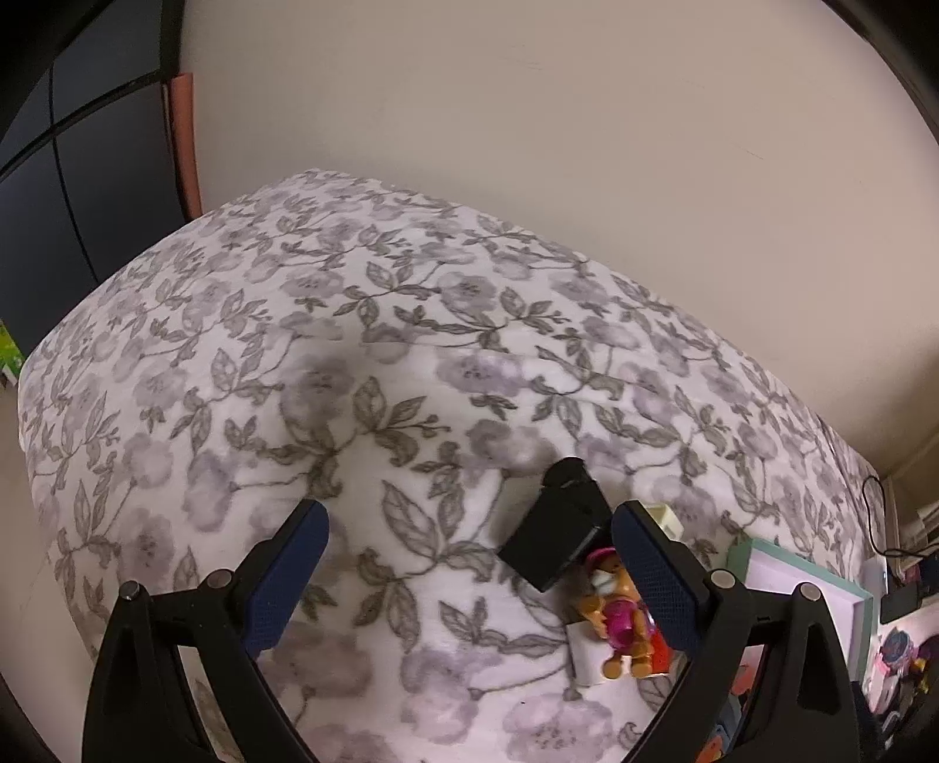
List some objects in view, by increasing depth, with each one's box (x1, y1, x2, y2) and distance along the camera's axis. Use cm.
1. toy bear figurine: [577, 548, 656, 679]; 14.7 cm
2. pale yellow block: [645, 504, 683, 541]; 19.0 cm

